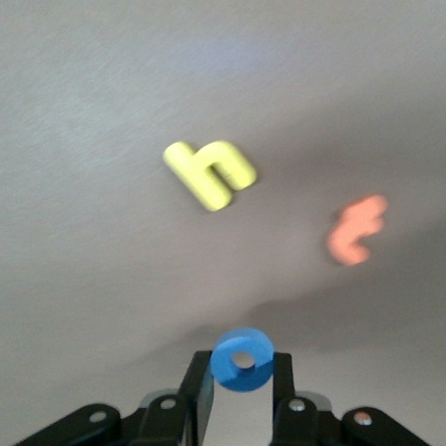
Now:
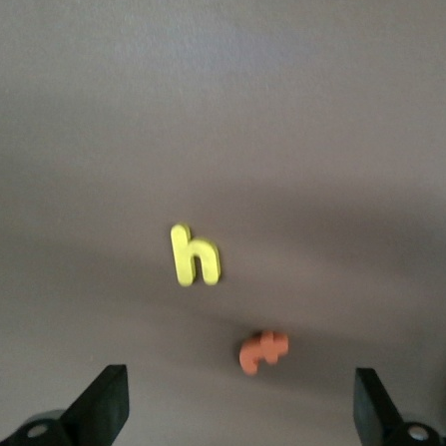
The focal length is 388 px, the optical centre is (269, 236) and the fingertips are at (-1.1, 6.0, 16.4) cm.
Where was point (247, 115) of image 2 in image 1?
out of view
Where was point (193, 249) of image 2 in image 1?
[202, 159]
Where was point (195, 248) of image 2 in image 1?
[205, 158]
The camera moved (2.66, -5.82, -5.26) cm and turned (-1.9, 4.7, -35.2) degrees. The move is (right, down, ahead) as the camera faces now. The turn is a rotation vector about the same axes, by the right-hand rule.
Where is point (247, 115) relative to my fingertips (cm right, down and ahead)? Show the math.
Same point in image 1: out of view, so can't triangulate
Estimated depth ≈ 19.5 cm
Right of the camera = (x - centre x) × depth / focal length = (247 - 269) × 19.5 / 388 = -1.1 cm
Down from the camera = (y - centre y) × depth / focal length = (115 - 236) × 19.5 / 388 = -6.1 cm
From the fingertips = (right, down, depth) - fingertips = (-1.1, -6.1, 19.5) - (-1.1, 6.0, 16.4) = (0.0, -12.1, 3.1) cm
If I closed now, would that point be between the fingertips? no
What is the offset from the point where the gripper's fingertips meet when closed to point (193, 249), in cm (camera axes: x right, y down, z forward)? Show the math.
Same point in image 1: (202, 159)
Lens distortion: small
Corrected for the turn = (202, 159) rotated by (1.9, -4.7, 35.2) degrees = (232, 111)
Parallax in y = 111 - 249 = -138 px
Pixels from centre = 111 - 236 = -125 px
Depth = (focal length × move down - pixels from centre × move ahead) / parallax = (388 × (-5.82) - (-125) × (-5.26)) / (-138) = (-2258.16 - 657.5) / (-138) = -2915.66 / (-138) = 21.1 cm
Right of the camera = (x - centre x) × depth / focal length = (193 - 269) × 21.1 / 388 = -4.1 cm
Down from the camera = (y - centre y) × depth / focal length = (249 - 236) × 21.1 / 388 = 0.7 cm
From the fingertips = (right, down, depth) - fingertips = (-4.1, 0.7, 21.1) - (-1.1, 6.0, 16.4) = (-3.0, -5.3, 4.7) cm
If I closed now, would that point be between the fingertips? no
